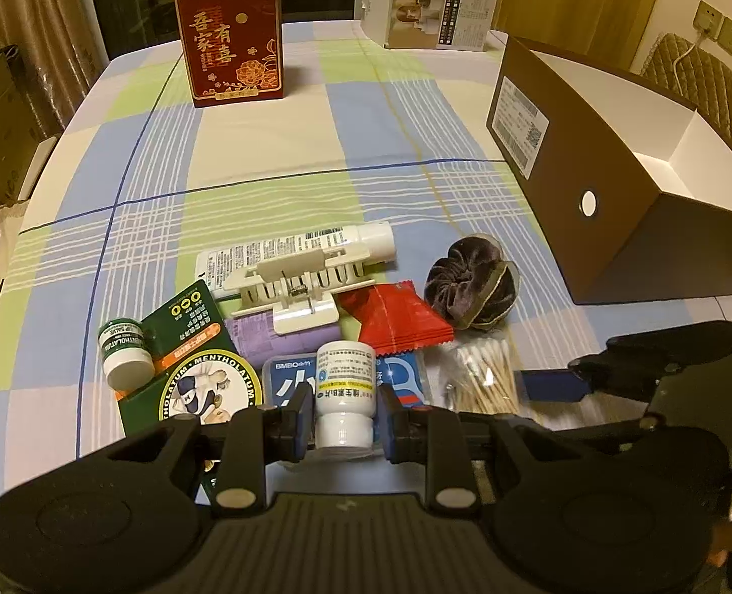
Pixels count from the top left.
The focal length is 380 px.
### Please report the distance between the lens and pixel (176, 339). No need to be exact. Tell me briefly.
About 21 cm from the camera.

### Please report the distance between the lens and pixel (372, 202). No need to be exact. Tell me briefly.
About 31 cm from the camera.

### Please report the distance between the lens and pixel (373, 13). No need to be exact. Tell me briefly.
About 49 cm from the camera.

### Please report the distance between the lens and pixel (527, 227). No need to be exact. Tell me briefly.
About 31 cm from the camera.

